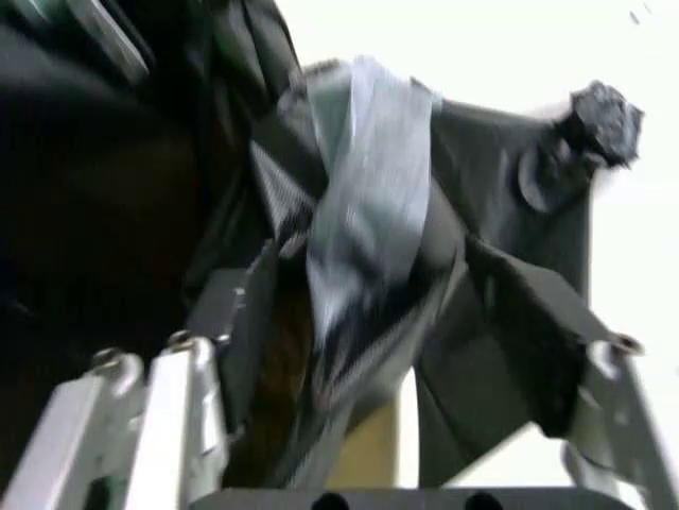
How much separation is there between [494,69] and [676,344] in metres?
0.285

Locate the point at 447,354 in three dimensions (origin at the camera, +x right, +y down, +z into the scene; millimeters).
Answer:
(125, 79, 386)

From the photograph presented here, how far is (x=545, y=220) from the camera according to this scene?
35.8 cm

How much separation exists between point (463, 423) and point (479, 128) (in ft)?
0.794

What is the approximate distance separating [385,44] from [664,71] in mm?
293

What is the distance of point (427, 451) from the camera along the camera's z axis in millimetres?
385

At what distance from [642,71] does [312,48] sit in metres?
0.374

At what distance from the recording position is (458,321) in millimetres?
382

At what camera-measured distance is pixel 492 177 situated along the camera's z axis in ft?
1.231

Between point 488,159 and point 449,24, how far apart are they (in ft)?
0.455

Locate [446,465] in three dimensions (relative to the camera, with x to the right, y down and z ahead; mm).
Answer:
(123, 170, 379)

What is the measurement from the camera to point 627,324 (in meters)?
0.360

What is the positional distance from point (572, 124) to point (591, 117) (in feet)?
0.052

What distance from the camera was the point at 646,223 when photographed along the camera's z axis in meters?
0.354

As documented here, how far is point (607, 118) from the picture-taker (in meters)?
0.332

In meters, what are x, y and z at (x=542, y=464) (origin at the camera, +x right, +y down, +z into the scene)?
(0.235, 0.173, 0.387)

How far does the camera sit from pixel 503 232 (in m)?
0.373

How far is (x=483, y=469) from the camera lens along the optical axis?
407 mm
